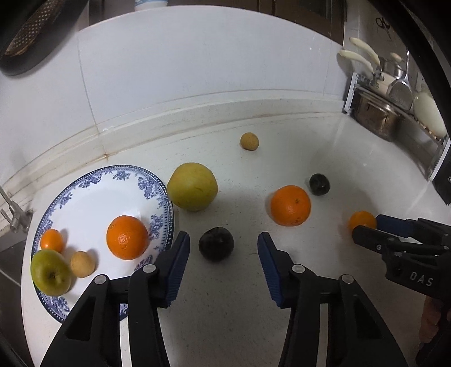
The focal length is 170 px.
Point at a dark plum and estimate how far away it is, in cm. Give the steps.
Location: (216, 243)
Edge pixels: (200, 252), (232, 236)
Apparent size = √((232 − 200)² + (252 − 236)²) = 36 px
Actual size ≈ 3.0 cm
Depth = focal length × actual size ÷ apparent size = 170 × 3.0 ÷ 36 = 14.2 cm
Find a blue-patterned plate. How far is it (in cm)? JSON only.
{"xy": [84, 195], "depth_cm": 18.7}
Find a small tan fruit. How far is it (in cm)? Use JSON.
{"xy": [82, 264], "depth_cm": 10.9}
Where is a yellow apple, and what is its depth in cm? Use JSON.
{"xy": [192, 186], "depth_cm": 15.3}
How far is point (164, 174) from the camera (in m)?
0.22
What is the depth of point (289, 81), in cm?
33.3
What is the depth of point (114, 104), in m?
0.22
